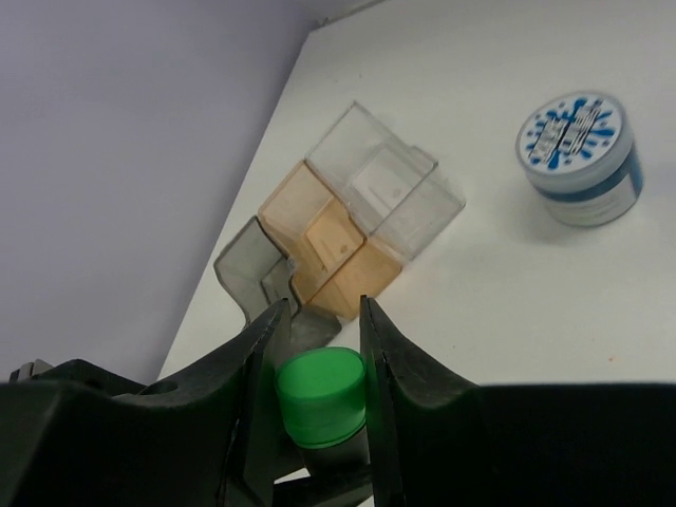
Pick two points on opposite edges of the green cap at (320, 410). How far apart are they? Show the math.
Actual size ≈ 3.0 cm
Edges: (320, 349), (320, 448)
Size in pixels = 448 − 349 = 99 px
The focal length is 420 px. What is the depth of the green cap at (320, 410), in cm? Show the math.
Distance = focal length × actual size ÷ size in pixels = 420 × 3.0 ÷ 99 = 12.7 cm
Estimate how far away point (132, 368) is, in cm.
59.2
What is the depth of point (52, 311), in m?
0.51
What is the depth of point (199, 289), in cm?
60.8
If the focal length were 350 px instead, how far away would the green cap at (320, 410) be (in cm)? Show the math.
Distance = focal length × actual size ÷ size in pixels = 350 × 3.0 ÷ 99 = 10.6 cm
